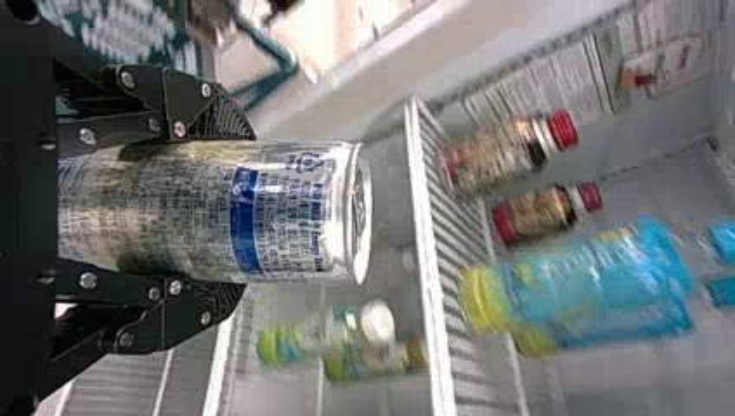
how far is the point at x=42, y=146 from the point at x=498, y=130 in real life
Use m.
About 0.349 m

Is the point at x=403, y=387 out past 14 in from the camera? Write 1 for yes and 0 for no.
1

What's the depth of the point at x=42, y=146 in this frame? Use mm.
About 79 mm

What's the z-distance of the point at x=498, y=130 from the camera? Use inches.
About 14.4 in

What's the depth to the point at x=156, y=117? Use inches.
About 4.9 in

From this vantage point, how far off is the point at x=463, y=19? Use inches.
About 13.9 in

